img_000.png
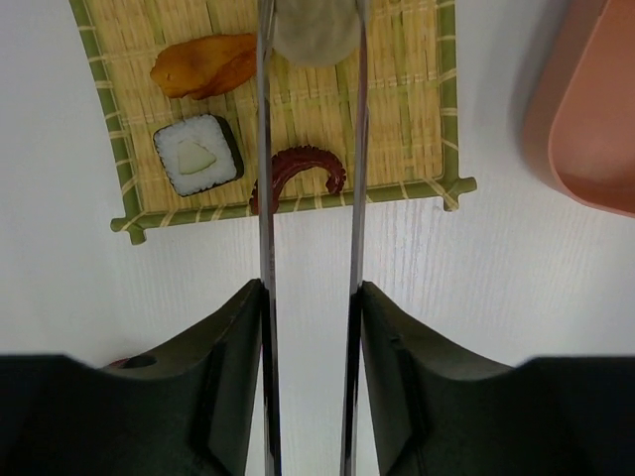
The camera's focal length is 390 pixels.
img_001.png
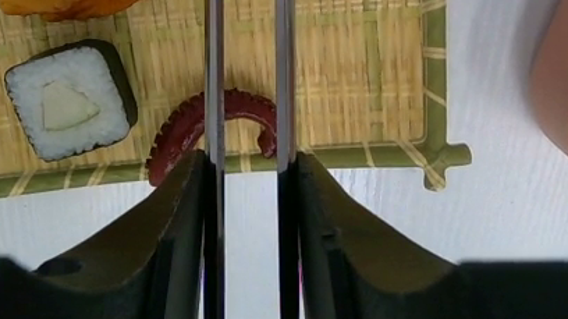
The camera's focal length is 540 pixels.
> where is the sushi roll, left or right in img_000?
left
